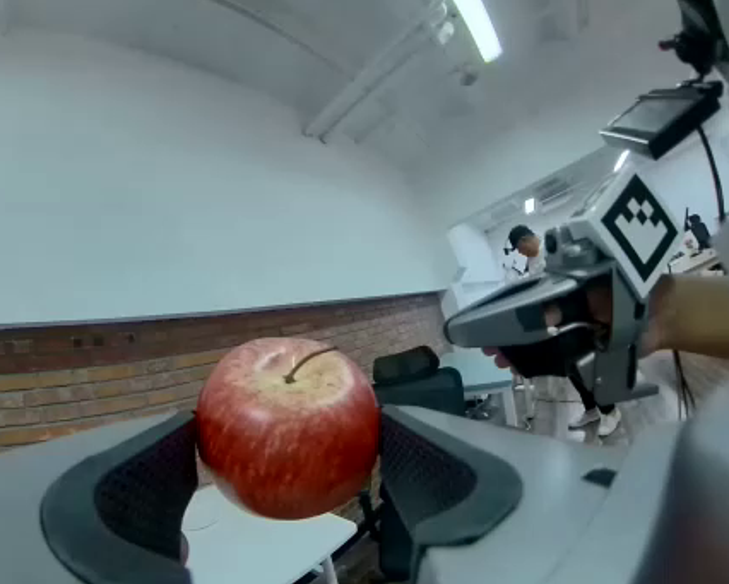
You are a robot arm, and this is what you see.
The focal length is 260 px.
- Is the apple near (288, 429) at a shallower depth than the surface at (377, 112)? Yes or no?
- Yes
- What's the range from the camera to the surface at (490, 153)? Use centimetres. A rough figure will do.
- ~292 centimetres
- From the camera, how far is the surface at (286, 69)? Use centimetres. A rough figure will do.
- ~154 centimetres
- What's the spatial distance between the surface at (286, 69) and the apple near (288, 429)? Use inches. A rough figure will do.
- ~92 inches
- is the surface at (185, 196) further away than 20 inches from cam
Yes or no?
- Yes
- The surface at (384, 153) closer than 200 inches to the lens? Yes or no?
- Yes
